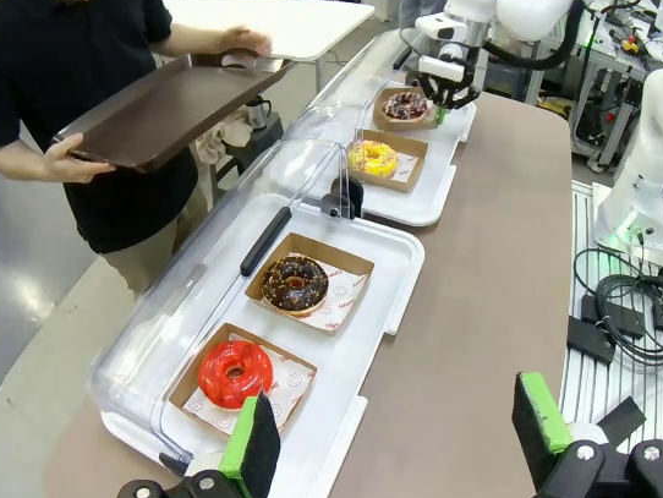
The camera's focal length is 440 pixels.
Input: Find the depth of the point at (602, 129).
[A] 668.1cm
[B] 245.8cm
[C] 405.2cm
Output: B
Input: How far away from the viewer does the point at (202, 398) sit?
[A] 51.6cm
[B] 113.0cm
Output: A
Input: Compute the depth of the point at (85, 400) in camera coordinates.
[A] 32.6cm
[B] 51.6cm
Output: B
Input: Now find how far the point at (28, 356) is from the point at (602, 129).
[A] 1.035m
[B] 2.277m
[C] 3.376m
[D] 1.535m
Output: C
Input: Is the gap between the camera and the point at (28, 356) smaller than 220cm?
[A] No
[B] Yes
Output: B
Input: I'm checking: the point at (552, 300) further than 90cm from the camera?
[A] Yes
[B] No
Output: B
